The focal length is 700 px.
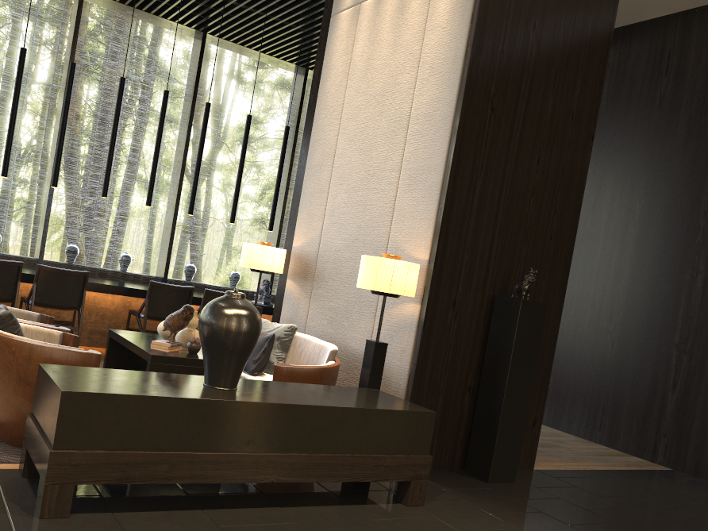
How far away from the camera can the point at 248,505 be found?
10.7 feet

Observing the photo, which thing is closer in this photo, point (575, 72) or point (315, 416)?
point (315, 416)

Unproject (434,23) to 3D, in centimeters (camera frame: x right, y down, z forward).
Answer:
(55, -166, 494)

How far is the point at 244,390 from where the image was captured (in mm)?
3444

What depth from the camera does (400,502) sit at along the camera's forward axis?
3.74 metres

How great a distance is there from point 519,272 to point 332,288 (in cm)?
146

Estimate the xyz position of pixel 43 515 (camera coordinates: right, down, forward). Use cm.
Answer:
(-123, 99, 270)

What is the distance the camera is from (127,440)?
2.88 m

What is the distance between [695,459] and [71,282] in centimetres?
575

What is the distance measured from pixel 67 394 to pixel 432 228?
8.49 ft

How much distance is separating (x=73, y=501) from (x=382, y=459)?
1.50m

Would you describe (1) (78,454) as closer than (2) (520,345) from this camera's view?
Yes

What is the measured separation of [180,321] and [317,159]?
2248 millimetres

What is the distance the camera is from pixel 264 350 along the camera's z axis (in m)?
5.07

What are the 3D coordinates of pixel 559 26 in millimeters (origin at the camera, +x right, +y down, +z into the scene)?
(1395, -1621, 4914)

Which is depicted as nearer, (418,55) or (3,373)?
(3,373)

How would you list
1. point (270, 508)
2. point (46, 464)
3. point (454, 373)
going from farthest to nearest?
point (454, 373)
point (270, 508)
point (46, 464)

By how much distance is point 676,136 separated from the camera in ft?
21.8

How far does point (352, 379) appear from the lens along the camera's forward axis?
5080mm

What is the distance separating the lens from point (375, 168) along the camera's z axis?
17.3ft

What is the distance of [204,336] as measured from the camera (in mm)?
3327

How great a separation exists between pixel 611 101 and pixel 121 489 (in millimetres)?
6185

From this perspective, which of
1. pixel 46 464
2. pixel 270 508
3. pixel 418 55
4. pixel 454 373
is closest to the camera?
pixel 46 464
